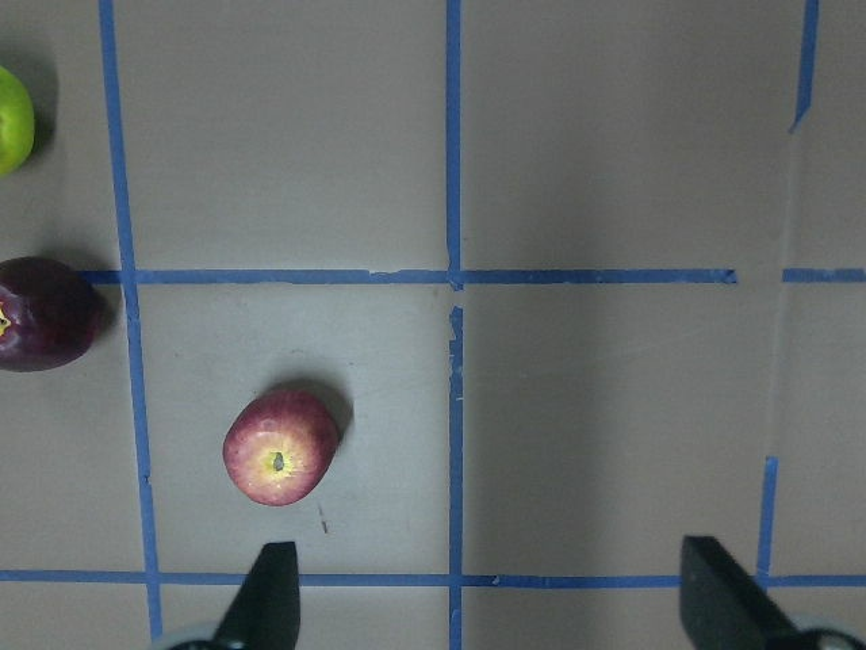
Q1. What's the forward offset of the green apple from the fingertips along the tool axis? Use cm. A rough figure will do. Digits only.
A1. 26

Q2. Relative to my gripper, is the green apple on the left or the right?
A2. left

